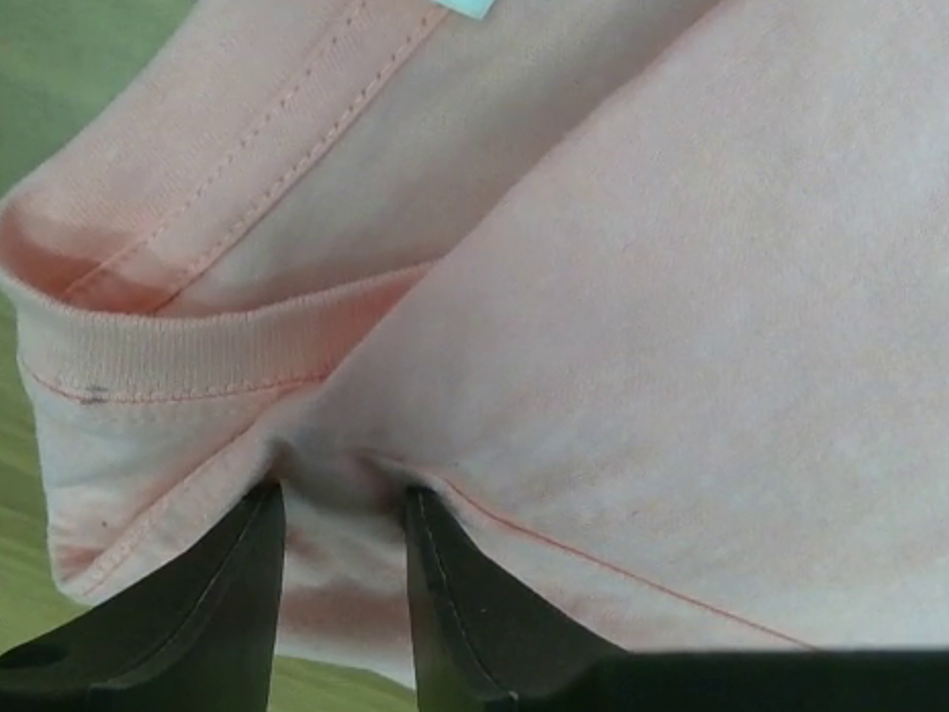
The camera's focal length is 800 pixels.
please estimate depth for the pink cloth at column 637, row 262
Answer:
I'd estimate 4.9 in.
How far across, left or right, is the pink cloth at column 637, row 262 from the jaws?
Answer:
About 1.9 in right, I think.
